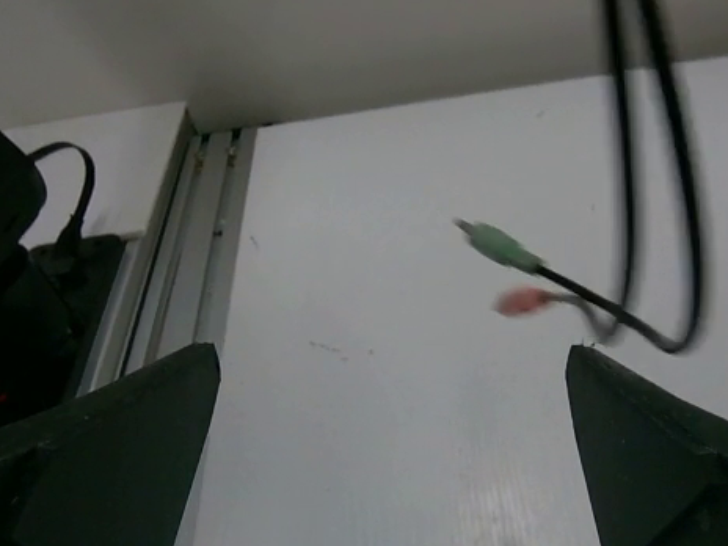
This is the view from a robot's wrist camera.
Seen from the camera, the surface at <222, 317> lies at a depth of 40 centimeters.
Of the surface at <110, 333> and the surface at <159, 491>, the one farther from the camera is the surface at <110, 333>.
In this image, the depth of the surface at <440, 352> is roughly 34 centimeters.
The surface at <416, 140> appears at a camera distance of 51 centimeters.
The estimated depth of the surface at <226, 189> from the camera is 52 centimeters.
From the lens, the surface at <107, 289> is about 42 centimeters away.
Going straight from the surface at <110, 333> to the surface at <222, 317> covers 7 centimeters.
